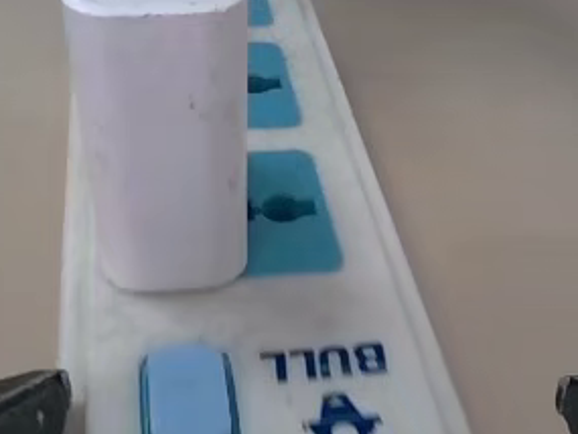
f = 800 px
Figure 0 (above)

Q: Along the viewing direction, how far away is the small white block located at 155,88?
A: Roughly 10.2 cm
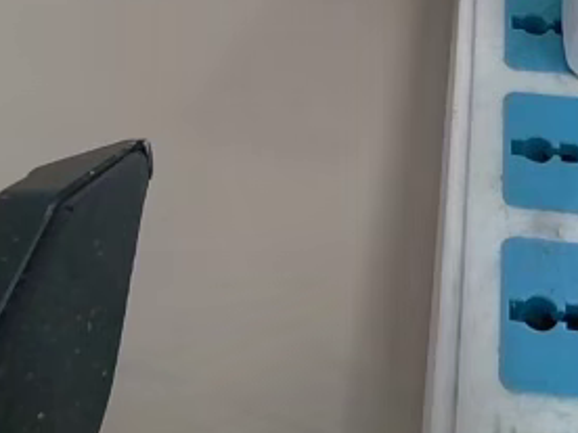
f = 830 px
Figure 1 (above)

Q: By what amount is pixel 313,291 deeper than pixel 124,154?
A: Roughly 10.8 cm
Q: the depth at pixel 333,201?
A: Roughly 21.7 cm
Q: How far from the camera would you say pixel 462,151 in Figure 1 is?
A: Roughly 18.5 cm
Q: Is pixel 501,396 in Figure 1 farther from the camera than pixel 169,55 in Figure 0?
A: Yes
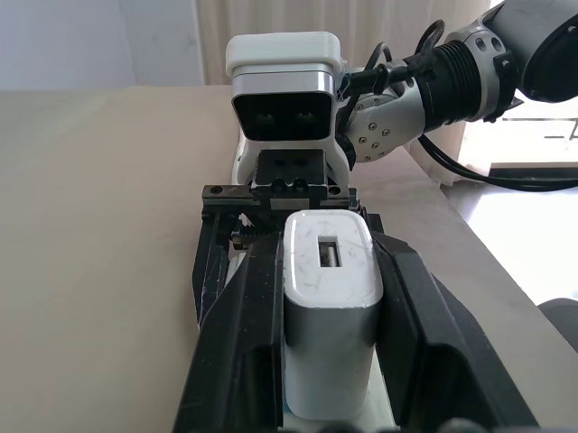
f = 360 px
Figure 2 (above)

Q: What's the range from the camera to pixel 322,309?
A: Roughly 7.2 cm
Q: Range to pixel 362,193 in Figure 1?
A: Roughly 21.8 cm
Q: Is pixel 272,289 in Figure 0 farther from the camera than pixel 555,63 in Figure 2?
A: No
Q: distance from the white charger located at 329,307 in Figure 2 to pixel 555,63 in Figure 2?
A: Roughly 24.8 cm
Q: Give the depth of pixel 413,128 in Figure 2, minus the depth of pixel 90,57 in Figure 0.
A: 15.5 cm
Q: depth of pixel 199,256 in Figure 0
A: Roughly 11.6 cm
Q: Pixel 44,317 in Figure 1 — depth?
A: Roughly 7.3 cm
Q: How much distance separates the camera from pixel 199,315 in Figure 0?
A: Roughly 11.7 cm
